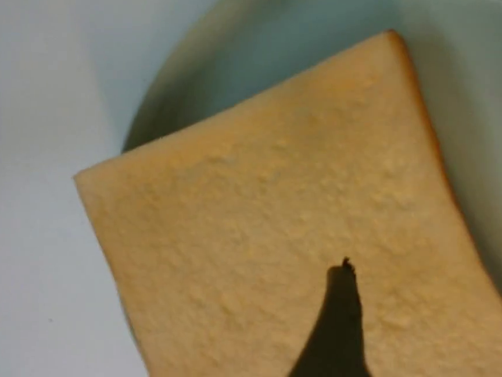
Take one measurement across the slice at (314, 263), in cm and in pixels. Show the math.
Real size ≈ 12.2 cm
Endpoints: (136, 337), (455, 205)
Size in pixels = √((455 - 136)² + (337 - 205)²) = 345 px
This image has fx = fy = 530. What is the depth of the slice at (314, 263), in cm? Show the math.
Depth = focal length · real size / size in pixels = 530 · 12.2 / 345 = 18.7 cm
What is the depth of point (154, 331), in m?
0.191
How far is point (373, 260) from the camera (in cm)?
17.7
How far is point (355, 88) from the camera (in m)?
0.181
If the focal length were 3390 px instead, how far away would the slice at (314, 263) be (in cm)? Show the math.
Depth = focal length · real size / size in pixels = 3390 · 12.2 / 345 = 119.9 cm
